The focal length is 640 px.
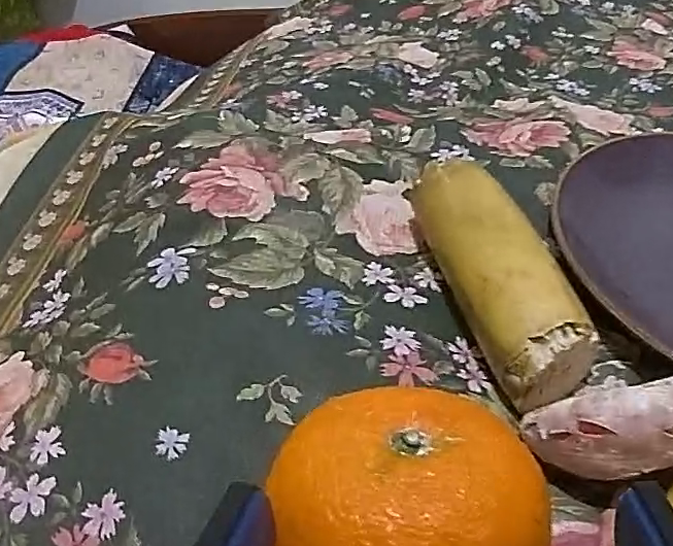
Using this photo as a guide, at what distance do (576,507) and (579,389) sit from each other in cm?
5.2

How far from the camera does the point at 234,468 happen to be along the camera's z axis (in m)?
0.16

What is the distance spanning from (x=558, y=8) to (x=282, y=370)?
0.49m

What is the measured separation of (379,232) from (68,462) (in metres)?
0.15

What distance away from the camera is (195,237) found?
0.816 feet

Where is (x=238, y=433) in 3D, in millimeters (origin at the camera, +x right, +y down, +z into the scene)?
(-28, 43, 170)

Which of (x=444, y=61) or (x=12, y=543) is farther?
(x=444, y=61)

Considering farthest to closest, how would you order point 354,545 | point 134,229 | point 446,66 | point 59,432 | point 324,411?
point 446,66 > point 134,229 > point 59,432 > point 324,411 > point 354,545

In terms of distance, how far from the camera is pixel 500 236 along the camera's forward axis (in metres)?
0.21

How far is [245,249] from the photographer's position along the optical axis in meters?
0.24

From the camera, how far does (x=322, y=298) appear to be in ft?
0.72

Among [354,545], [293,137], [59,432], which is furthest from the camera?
[293,137]

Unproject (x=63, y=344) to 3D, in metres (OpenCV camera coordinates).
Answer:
(-0.095, 0.022, 0.204)

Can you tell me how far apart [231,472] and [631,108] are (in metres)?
0.37

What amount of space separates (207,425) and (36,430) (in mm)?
56

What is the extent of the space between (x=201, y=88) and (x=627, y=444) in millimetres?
509

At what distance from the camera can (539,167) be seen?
0.31 meters

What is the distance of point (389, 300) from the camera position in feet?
0.73

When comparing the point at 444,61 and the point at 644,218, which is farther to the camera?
the point at 444,61

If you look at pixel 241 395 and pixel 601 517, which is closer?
pixel 601 517

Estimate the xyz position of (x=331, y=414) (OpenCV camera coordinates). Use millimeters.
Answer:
(-1, 30, 134)

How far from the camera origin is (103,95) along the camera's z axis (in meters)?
0.84

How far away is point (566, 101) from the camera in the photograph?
40.5 centimetres
